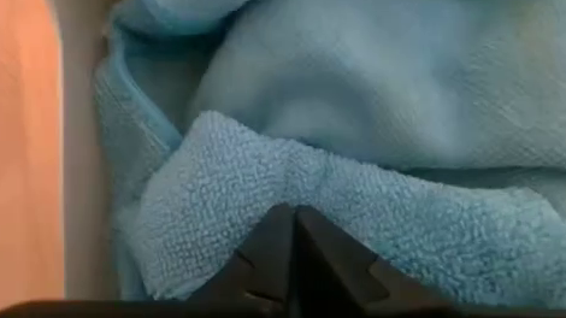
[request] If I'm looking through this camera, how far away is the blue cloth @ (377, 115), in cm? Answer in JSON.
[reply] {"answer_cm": 11.2}
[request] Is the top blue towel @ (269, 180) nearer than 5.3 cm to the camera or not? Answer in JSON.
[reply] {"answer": false}
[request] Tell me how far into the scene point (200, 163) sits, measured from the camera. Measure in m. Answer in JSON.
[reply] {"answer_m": 0.105}
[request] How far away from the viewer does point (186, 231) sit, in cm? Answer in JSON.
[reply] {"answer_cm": 10.1}
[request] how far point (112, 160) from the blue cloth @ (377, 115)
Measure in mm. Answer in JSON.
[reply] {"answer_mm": 87}
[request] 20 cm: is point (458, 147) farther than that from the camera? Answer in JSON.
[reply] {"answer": false}
